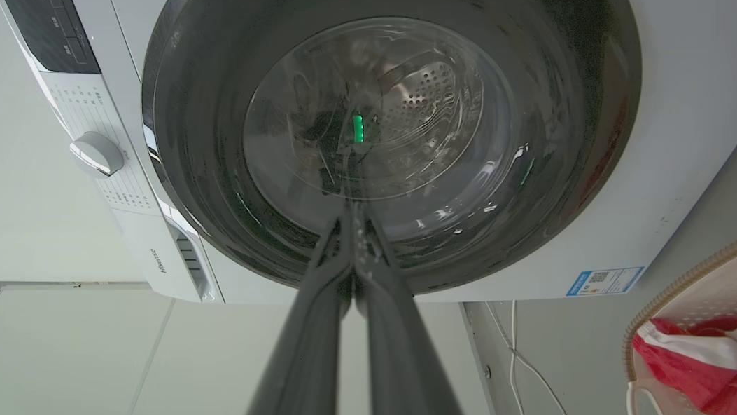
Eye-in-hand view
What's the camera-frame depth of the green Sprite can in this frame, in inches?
no green Sprite can in this image

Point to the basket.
column 720, row 275

